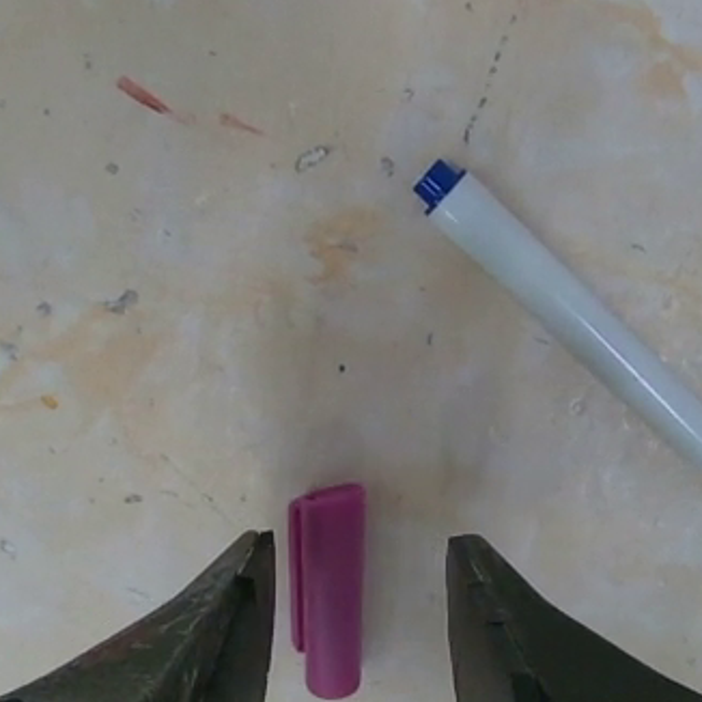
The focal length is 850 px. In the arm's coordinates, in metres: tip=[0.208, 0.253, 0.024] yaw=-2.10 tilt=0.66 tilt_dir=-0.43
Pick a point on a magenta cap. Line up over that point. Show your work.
Magenta cap: pixel (326, 515)
Where the gripper would land: (367, 541)
Gap right in the image ~ -0.007 m
Gap up in the image ~ 0.005 m
Image right, in the arm's axes = (cos(yaw), sin(yaw)) = (cos(-2.10), sin(-2.10)) = (-0.505, -0.863)
Image up, in the arm's axes = (-sin(yaw), cos(yaw)) = (0.863, -0.505)
Move = gap right * image right + gap up * image up = -0.007 * (-0.505, -0.863) + 0.005 * (0.863, -0.505) = (0.008, 0.004) m
New position = tip + move = (0.208, 0.253) + (0.008, 0.004) = (0.216, 0.257) m
Length of the move = sqrt(0.008**2 + 0.004**2) = 0.009 m
Lined up before moving (within 0.02 m)? 0.009 < 0.02, so yes
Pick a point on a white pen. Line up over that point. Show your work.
White pen: pixel (483, 229)
Where the gripper would land: (367, 541)
Gap right in the image ~ 0.019 m
Gap up in the image ~ 0.056 m
Image right, in the arm's axes = (cos(yaw), sin(yaw)) = (cos(-2.10), sin(-2.10)) = (-0.505, -0.863)
Image up, in the arm's axes = (-sin(yaw), cos(yaw)) = (0.863, -0.505)
Move = gap right * image right + gap up * image up = 0.019 * (-0.505, -0.863) + 0.056 * (0.863, -0.505) = (0.039, -0.045) m
New position = tip + move = (0.208, 0.253) + (0.039, -0.045) = (0.247, 0.208) m
Length of the move = sqrt(0.039**2 + (-0.045)**2) = 0.060 m
Lined up before moving (within 0.02 m)? 0.060 >= 0.02, so no
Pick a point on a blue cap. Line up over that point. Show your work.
Blue cap: pixel (431, 188)
Where the gripper would land: (367, 541)
Gap right in the image ~ 0.011 m
Gap up in the image ~ 0.063 m
Image right, in the arm's axes = (cos(yaw), sin(yaw)) = (cos(-2.10), sin(-2.10)) = (-0.505, -0.863)
Image up, in the arm's axes = (-sin(yaw), cos(yaw)) = (0.863, -0.505)
Move = gap right * image right + gap up * image up = 0.011 * (-0.505, -0.863) + 0.063 * (0.863, -0.505) = (0.049, -0.041) m
New position = tip + move = (0.208, 0.253) + (0.049, -0.041) = (0.257, 0.212) m
Length of the move = sqrt(0.049**2 + (-0.041)**2) = 0.064 m
Lined up before moving (within 0.02 m)? 0.064 >= 0.02, so no
